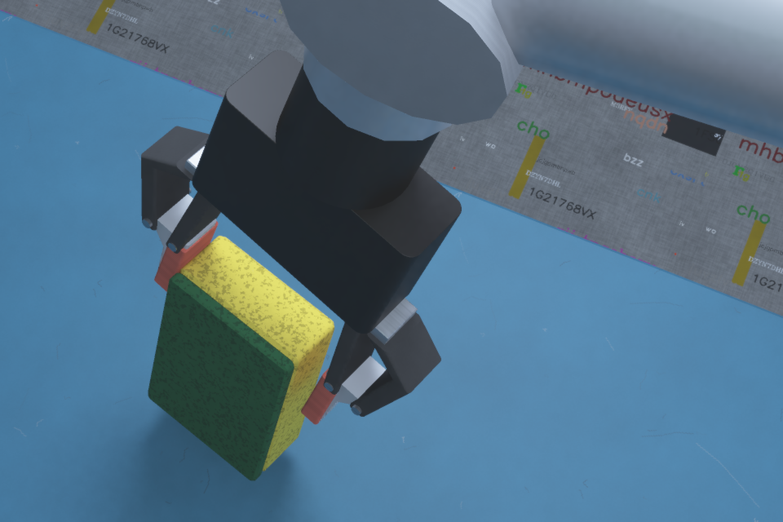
Measured from the camera, point column 126, row 447 is 88 centimeters away.
Measured from the camera, the sponge at pixel column 237, row 356 is 79 centimeters away.
Point column 223, row 263 is at a depth of 79 centimeters.
The depth of point column 294, row 426 is 84 centimeters.
Measured from the camera, point column 267, row 417 is 80 centimeters away.
The direct distance between the sponge at pixel column 237, row 356 and point column 267, row 417 works out to 3 centimeters.
Along the camera's viewing axis, point column 17, row 161 is 94 centimeters out.
